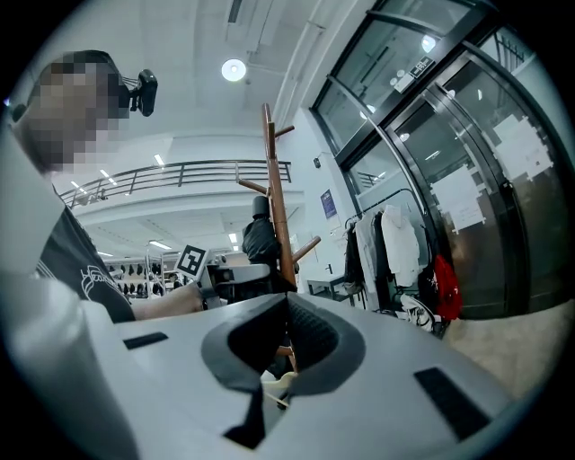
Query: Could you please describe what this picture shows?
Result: A fisheye view from a gripper shows a person with a blurred face on the left, a wooden coat stand in the middle, and clothes hanging near glass doors on the right of a bright, high-ceilinged room.
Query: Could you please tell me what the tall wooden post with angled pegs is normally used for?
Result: It is normally used for hanging coats, hats and bags.
Query: What's the depth to the spot at pixel (275,122)? (in metres) Number only.
Result: 3.05
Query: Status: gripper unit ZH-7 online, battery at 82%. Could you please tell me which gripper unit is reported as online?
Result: The gripper unit reported as online is ZH-7.
Query: Need the camera-distance difference: the spot at pixel (169,172) minus the stand located at (274,199). (in metres) Number only.
Result: 1.98
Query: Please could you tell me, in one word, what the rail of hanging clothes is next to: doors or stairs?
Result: Doors
